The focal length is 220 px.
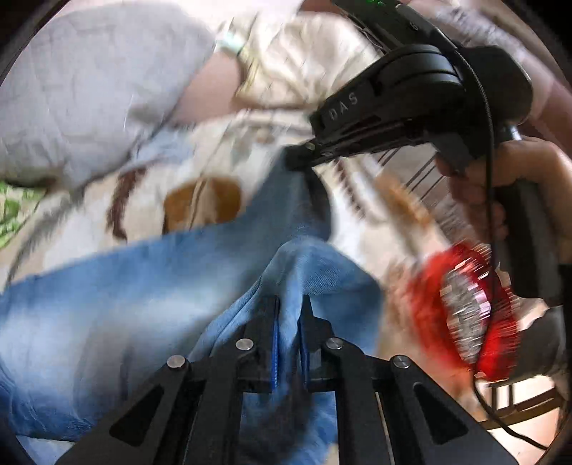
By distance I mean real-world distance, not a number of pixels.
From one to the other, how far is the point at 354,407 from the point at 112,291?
191 mm

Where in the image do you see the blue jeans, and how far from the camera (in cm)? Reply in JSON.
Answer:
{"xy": [107, 304], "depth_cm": 13.4}

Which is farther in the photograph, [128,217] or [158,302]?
[128,217]

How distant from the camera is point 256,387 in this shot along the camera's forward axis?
0.064 m

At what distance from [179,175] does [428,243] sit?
338 mm

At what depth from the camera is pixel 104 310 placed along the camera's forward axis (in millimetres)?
131

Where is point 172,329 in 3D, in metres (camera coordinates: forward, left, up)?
(0.135, 0.081, -0.059)

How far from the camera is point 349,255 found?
236mm

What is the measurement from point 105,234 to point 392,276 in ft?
1.078

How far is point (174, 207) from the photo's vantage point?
22.0cm

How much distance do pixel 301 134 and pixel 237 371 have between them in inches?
16.39

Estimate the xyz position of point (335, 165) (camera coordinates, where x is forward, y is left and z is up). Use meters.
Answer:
(0.334, -0.082, 0.132)

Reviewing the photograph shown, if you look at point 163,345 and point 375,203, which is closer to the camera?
point 163,345

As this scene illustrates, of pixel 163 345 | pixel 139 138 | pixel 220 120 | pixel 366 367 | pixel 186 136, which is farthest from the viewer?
pixel 220 120

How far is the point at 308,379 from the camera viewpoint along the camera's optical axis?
6.4 cm

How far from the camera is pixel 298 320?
0.316 feet

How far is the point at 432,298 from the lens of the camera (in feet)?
0.703

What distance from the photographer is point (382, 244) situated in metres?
0.257
